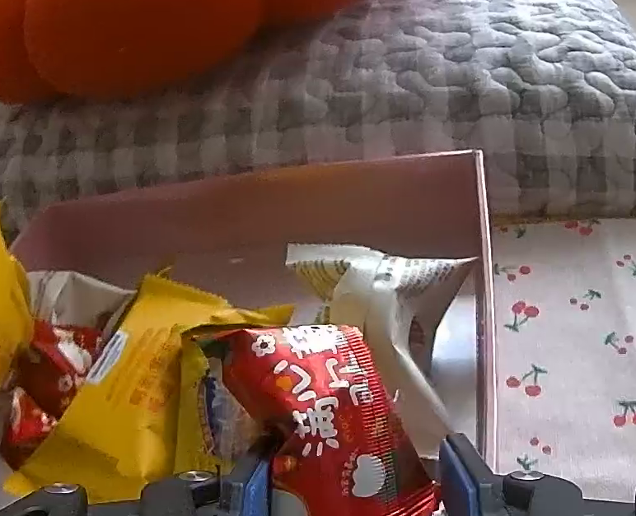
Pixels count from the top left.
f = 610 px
Where along the depth axis is pixel (564, 158), counting from the camera? No need to be exact. Don't use digits.
twenty-nine centimetres

Would you say pixel (381, 218) sits under 20 centimetres away from the camera? Yes or no?
no

Taking 20 centimetres as the threshold, is pixel (51, 503) beyond it from the camera? Yes or no?
no

Tell which is farther away: pixel (29, 380) or pixel (624, 513).
pixel (29, 380)

